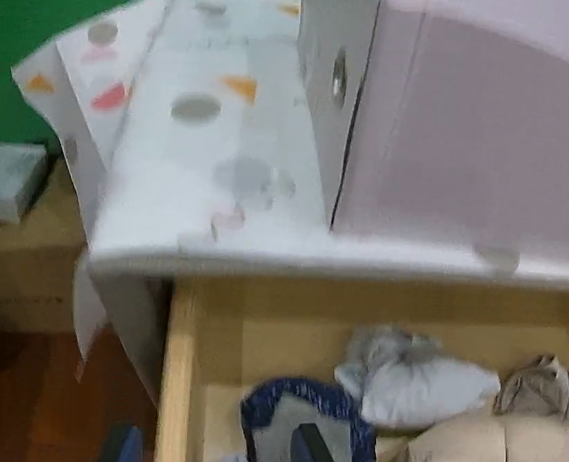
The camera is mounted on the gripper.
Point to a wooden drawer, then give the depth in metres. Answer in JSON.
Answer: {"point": [173, 395], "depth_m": 0.216}
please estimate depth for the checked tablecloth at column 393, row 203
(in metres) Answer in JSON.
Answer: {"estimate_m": null}
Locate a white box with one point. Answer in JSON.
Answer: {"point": [499, 118]}
